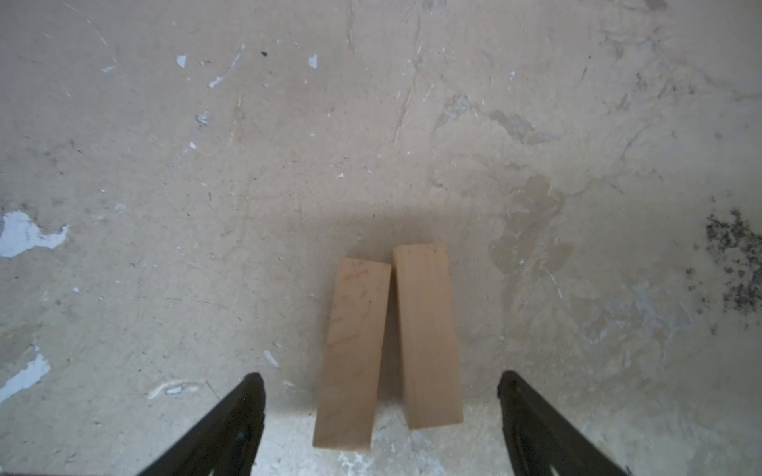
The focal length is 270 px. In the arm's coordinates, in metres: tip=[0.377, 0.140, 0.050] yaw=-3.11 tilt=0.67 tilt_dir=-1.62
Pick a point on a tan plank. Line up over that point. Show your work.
Tan plank: at (347, 394)
Spot straight below the gripper: (374, 371)
Error right in the picture ≈ -0.011 m
Error up in the picture ≈ -0.009 m
Picture right, in the arm's axes = (cos(yaw), sin(yaw)) = (cos(-3.11), sin(-3.11)) = (-1.000, -0.032)
Picture up, in the arm's axes = (-sin(yaw), cos(yaw)) = (0.032, -1.000)
Move = error right × picture right + error up × picture up = -0.011 × (-1.000, -0.032) + (-0.009) × (0.032, -1.000) = (0.011, 0.009) m
New position = tip + move = (0.377, 0.140) + (0.011, 0.009) = (0.388, 0.149) m
Distance to move = √(0.011² + 0.009²) = 0.014 m
Lined up before the move (within 0.02 m)? 0.014 < 0.02, so yes
